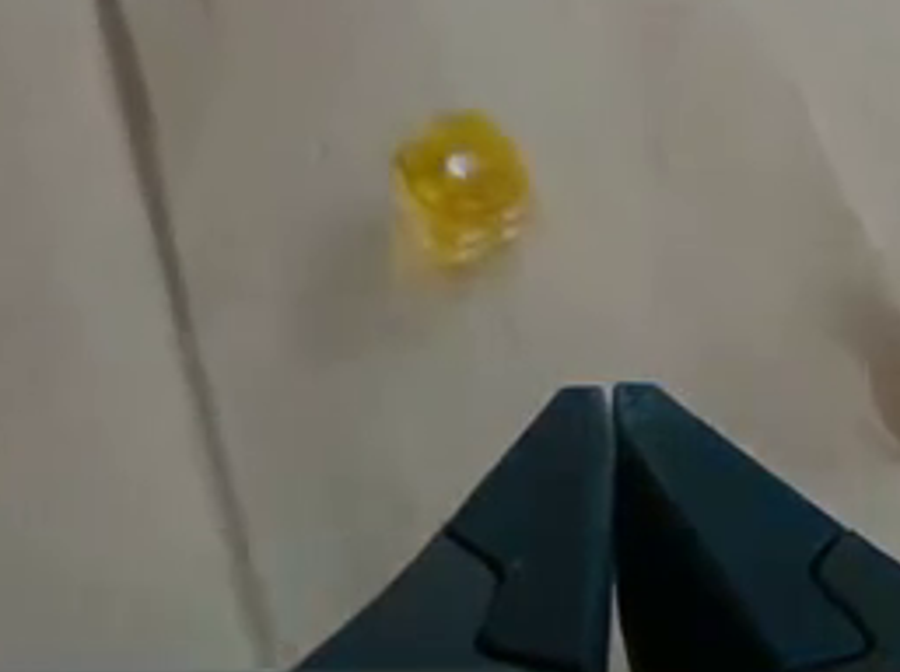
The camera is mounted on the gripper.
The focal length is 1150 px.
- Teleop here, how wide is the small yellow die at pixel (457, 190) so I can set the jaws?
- 16 millimeters.
